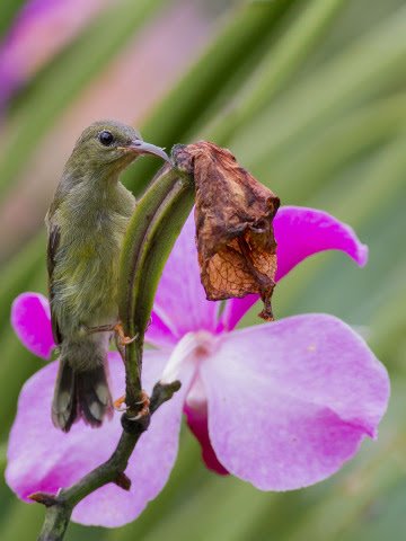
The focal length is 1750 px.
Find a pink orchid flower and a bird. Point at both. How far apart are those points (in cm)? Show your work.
Pink orchid flower: pixel (222, 392), depth ≈ 48.1 cm
Bird: pixel (88, 266), depth ≈ 47.8 cm
Gap across the image ≈ 5.1 cm
Depth gap = 48.1 - 47.8 = 0.3 cm
Distance = sqrt(gap across the image^2 + depth gap^2) = sqrt(5.1^2 + 0.3^2) = 5.1 cm
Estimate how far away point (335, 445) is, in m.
0.457
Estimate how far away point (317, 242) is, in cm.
45.8
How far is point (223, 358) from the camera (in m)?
0.487
